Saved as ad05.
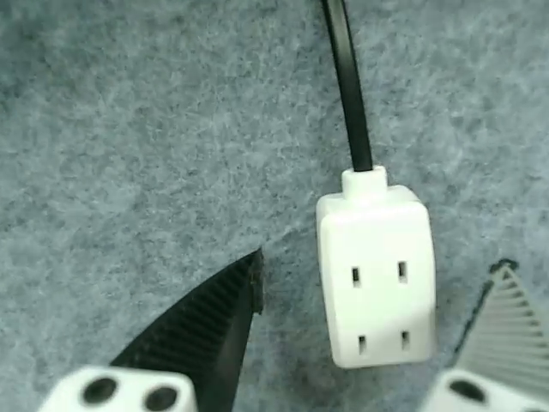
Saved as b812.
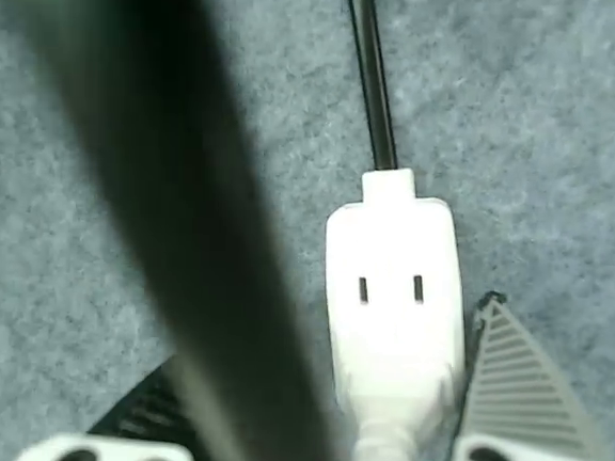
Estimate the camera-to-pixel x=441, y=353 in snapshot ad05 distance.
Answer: Roughly 131 mm.
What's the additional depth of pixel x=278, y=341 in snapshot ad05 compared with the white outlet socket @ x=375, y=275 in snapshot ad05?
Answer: I'd say 32 mm.
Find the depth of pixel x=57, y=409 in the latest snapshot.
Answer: Maybe 150 mm.
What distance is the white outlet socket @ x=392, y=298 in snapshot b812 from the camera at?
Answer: About 106 mm from the camera.
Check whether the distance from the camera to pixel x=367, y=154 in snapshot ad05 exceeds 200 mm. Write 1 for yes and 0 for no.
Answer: 0
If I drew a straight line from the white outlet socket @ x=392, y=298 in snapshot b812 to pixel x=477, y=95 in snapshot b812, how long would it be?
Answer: They're about 50 mm apart.
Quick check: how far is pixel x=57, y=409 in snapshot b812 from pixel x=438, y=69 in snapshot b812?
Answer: Roughly 148 mm in a straight line.
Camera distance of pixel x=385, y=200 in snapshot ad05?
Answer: Looks like 100 mm.
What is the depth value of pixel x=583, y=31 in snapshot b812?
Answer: Roughly 104 mm.
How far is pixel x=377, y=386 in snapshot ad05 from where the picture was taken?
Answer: Approximately 137 mm.
